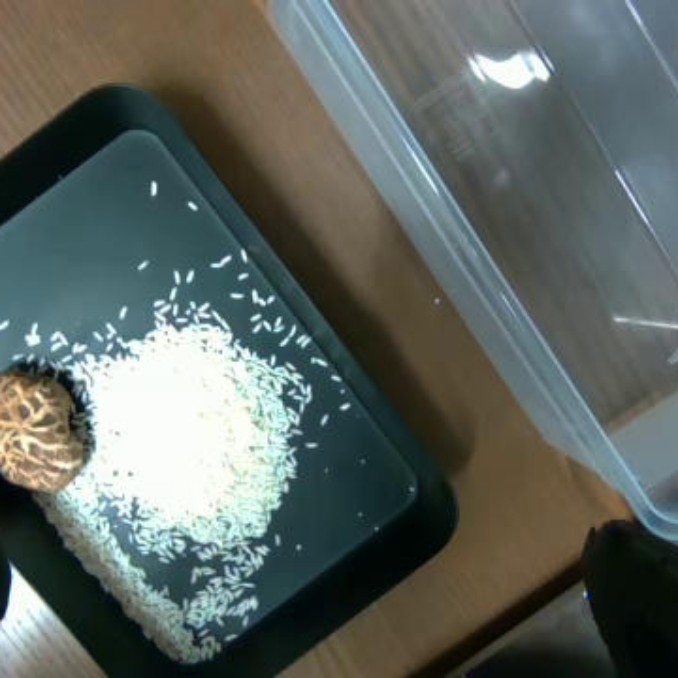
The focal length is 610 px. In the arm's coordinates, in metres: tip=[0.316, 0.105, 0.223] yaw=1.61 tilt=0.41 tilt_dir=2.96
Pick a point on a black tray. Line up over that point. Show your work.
Black tray: pixel (23, 255)
Spot straight below the gripper: (255, 379)
Gap right in the picture ~ -0.120 m
Gap up in the picture ~ 0.064 m
Picture right, in the arm's axes = (cos(yaw), sin(yaw)) = (cos(1.61), sin(1.61)) = (-0.039, 0.999)
Picture up, in the arm's axes = (-sin(yaw), cos(yaw)) = (-0.999, -0.039)
Move = gap right * picture right + gap up * picture up = -0.120 * (-0.039, 0.999) + 0.064 * (-0.999, -0.039) = (-0.059, -0.122) m
Goal = tip + move = (0.316, 0.105) + (-0.059, -0.122) = (0.257, -0.017) m
Distance to move = sqrt((-0.059)**2 + (-0.122)**2) = 0.136 m
Lined up already (within 0.02 m)? 0.136 >= 0.02, so no
